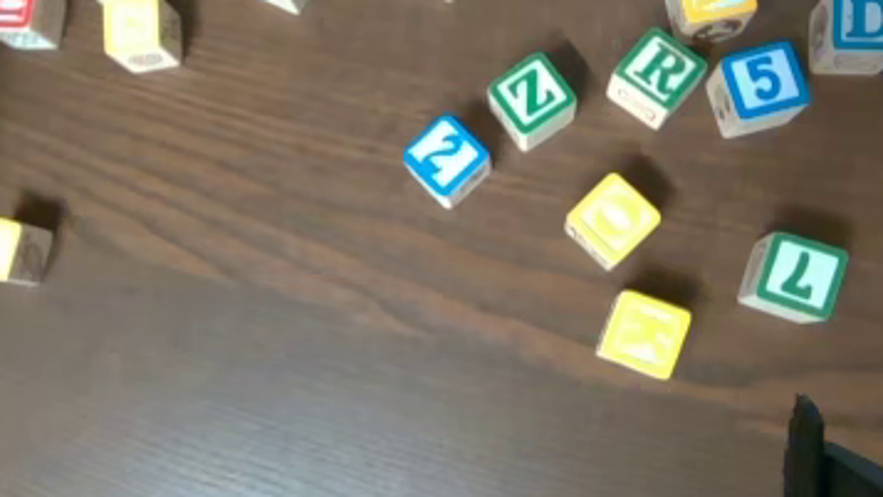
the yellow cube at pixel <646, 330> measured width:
0.031 metres
